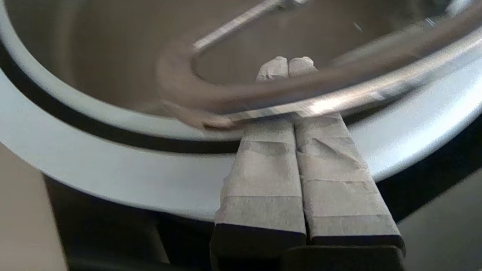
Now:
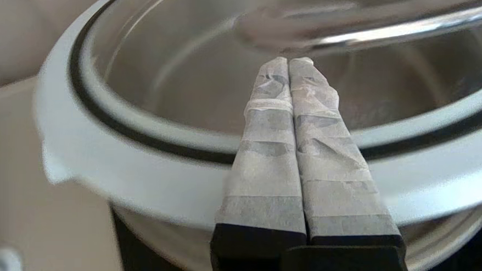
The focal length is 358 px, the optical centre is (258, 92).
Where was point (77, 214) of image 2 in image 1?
out of view
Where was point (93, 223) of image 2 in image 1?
[12, 152]
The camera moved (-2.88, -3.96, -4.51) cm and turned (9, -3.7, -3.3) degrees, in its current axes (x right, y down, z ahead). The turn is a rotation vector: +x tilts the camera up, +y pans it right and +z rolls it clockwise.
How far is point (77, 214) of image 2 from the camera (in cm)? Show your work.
Match in image 1: out of view, so can't triangulate
Depth by eye ≈ 33.6 cm
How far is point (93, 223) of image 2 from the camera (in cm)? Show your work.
Match in image 1: (12, 152)
Lens distortion: small
Without the rotation = (12, 152) rotated by (-9, 3.7, 3.3) degrees = (32, 194)
Shift in x = 32 − 93 = -61 px
Pixels from centre = 32 − 258 = -226 px
Depth = (focal length × move right − pixels from centre × move ahead) ÷ shift = (358 × (-2.88) − (-226) × (-4.51)) ÷ (-61) = (-1031.04 − 1019.26) ÷ (-61) = -2050.3 ÷ (-61) = 33.6 cm
